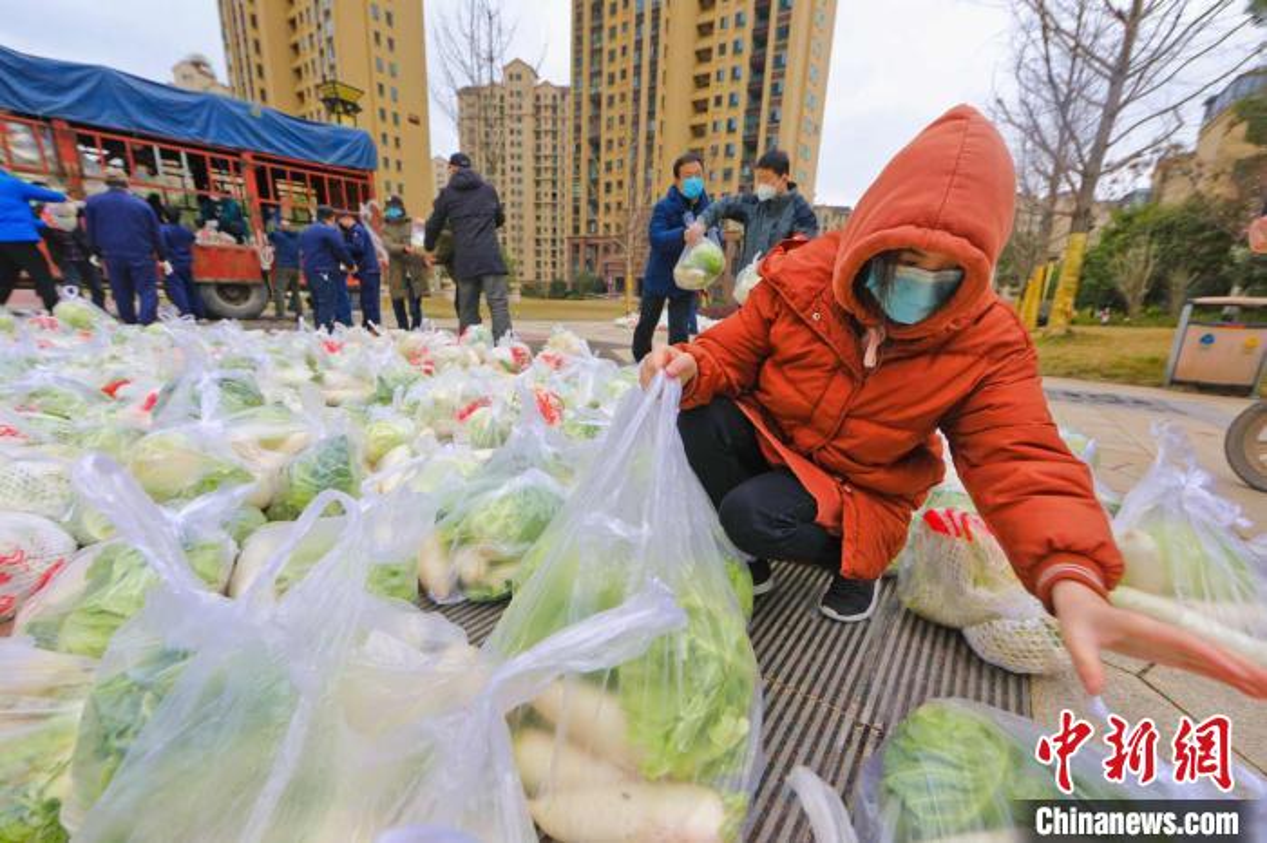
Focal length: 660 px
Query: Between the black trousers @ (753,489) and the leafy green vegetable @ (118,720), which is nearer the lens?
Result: leafy green vegetable
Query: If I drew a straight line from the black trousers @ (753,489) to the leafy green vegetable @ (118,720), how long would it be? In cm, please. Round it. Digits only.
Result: 113
